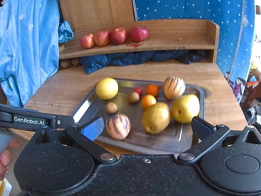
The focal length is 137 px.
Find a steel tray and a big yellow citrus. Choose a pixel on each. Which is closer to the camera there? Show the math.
Steel tray: at (189, 139), depth ≈ 23.6 cm
Big yellow citrus: at (107, 88), depth ≈ 32.9 cm
Comparison: 23.6 < 32.9
Closer: steel tray
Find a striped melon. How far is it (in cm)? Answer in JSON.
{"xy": [118, 126], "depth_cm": 22.7}
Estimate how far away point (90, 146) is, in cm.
6.2
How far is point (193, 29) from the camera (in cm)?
48.2
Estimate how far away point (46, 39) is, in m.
0.447
